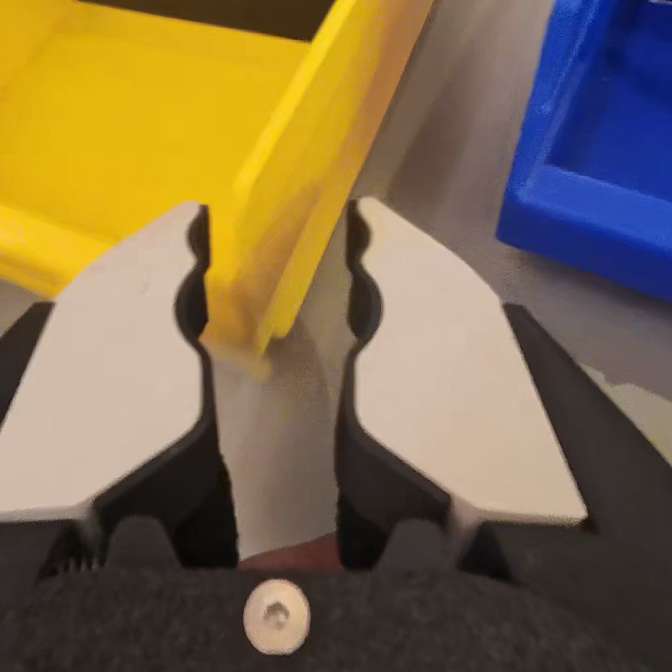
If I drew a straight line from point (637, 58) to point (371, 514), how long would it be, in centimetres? Approximately 22.4 centimetres
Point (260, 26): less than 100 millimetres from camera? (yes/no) No
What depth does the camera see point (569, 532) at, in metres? Approximately 0.068 metres
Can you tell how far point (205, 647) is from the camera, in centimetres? Approximately 5.1 centimetres
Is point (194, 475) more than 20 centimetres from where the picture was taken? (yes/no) No
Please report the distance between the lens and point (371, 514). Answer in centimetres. Approximately 8.1 centimetres
